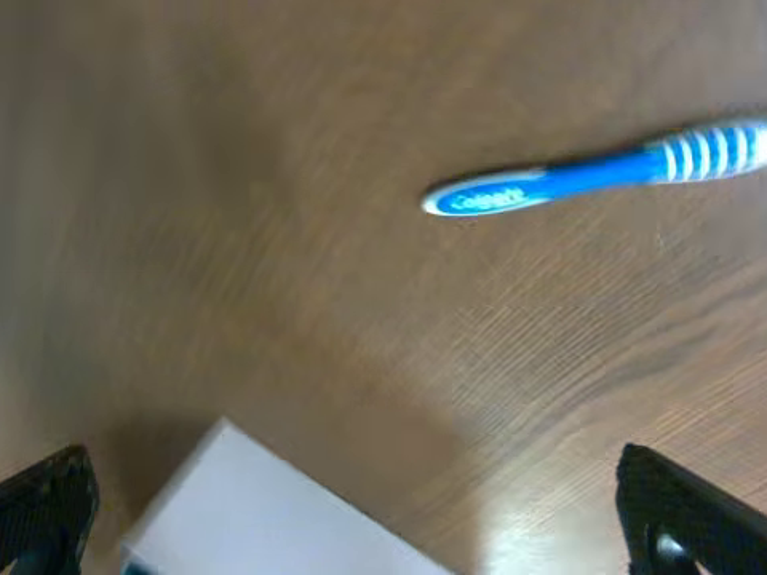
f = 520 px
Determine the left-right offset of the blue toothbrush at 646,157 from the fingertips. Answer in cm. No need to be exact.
right 10
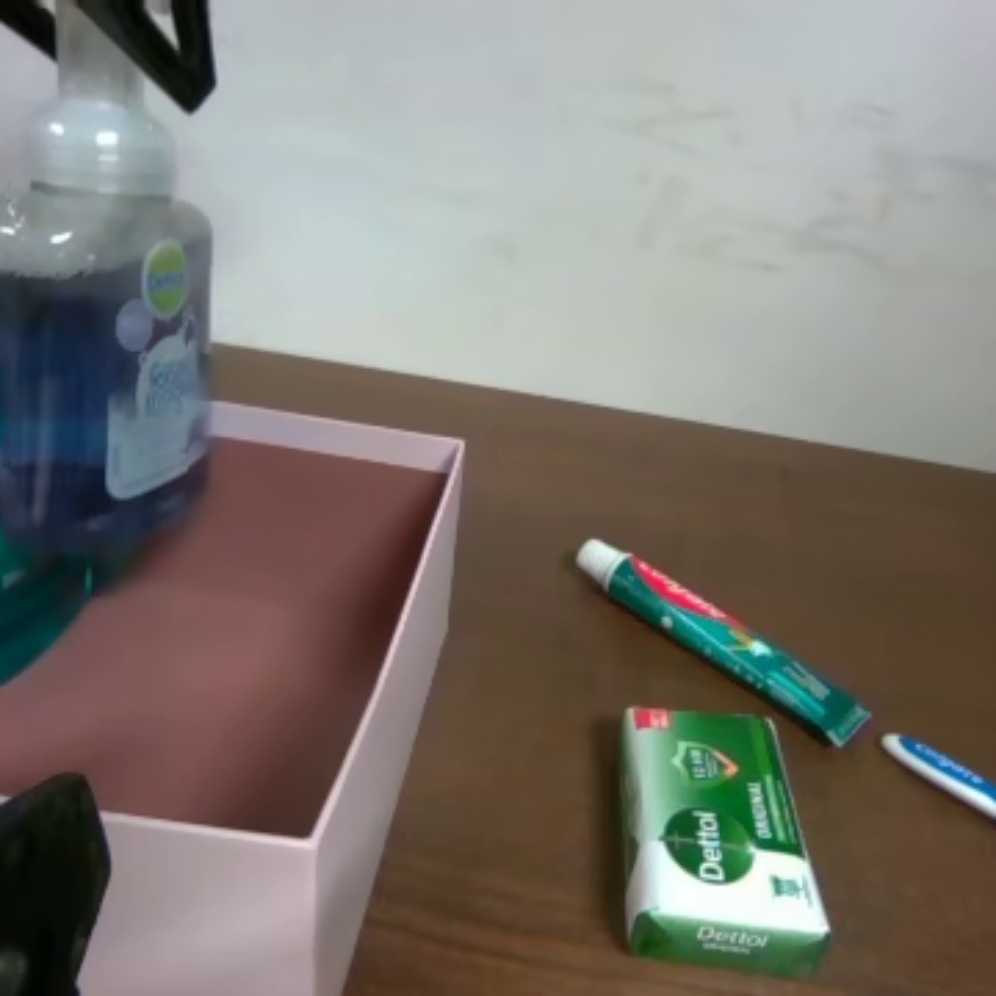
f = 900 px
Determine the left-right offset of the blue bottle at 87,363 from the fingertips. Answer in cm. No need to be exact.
left 13
